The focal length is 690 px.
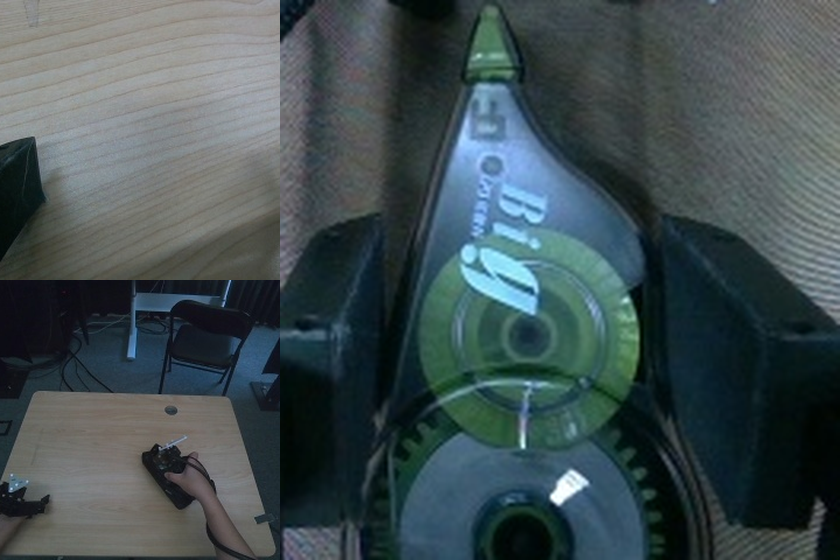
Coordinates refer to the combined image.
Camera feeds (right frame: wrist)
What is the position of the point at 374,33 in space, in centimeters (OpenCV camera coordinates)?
(-4.0, -5.3, 14.3)

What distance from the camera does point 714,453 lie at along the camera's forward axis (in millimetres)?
85

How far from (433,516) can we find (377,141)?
0.09 meters

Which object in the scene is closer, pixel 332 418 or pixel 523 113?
pixel 332 418

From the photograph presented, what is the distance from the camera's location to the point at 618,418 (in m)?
0.08

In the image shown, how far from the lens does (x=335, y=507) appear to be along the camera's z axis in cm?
7.2

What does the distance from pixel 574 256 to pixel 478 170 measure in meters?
0.02

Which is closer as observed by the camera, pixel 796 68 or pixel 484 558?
pixel 484 558

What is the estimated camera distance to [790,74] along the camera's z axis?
5.98 inches

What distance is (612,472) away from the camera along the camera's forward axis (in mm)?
81

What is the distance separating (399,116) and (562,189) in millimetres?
65

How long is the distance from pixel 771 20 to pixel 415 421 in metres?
0.12

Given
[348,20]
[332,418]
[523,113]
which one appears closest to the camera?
[332,418]

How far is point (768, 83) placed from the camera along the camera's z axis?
151 mm

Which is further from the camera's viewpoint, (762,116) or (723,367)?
(762,116)

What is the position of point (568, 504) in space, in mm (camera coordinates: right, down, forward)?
(1, 25, 79)

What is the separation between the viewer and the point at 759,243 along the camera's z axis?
14.6 cm

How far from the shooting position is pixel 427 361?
0.271ft

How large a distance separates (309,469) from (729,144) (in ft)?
0.36

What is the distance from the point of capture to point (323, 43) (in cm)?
14.1

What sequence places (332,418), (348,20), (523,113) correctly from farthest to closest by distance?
(348,20) > (523,113) > (332,418)

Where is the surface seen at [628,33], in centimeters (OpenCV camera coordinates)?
(1.4, -5.3, 14.9)
